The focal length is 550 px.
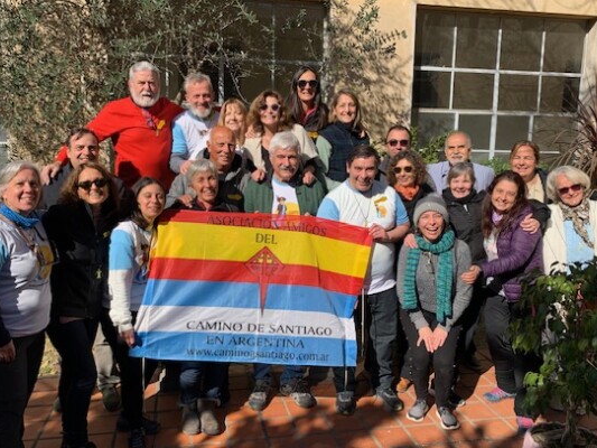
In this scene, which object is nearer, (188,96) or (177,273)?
(177,273)

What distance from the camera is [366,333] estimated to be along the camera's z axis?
14.4 feet

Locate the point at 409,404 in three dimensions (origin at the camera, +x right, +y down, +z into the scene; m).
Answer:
(0.82, 1.34, 4.03)

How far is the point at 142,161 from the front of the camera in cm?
423

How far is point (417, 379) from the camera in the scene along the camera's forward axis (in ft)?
12.7

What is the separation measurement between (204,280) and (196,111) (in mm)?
1492

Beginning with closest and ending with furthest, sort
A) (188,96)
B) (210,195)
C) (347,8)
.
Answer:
(210,195) < (188,96) < (347,8)

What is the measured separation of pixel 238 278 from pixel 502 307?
187cm

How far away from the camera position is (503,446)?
11.5 ft

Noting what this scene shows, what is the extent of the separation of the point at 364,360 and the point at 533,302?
205 centimetres

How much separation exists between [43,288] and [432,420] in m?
2.69

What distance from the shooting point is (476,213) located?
13.0ft

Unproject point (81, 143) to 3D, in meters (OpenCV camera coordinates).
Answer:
(-1.37, -0.51, 3.43)

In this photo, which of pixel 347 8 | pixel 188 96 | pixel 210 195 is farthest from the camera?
pixel 347 8

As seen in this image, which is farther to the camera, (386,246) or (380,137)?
(380,137)

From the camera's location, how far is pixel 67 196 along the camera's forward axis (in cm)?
303

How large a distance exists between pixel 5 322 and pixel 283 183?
1982 mm

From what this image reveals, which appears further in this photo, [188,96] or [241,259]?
[188,96]

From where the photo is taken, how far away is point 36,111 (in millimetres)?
6415

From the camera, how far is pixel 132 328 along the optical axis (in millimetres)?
3331

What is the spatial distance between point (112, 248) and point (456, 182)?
2.41m

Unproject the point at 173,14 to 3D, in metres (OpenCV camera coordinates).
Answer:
(-1.43, -2.39, 6.19)

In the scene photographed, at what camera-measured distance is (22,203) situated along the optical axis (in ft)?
8.86
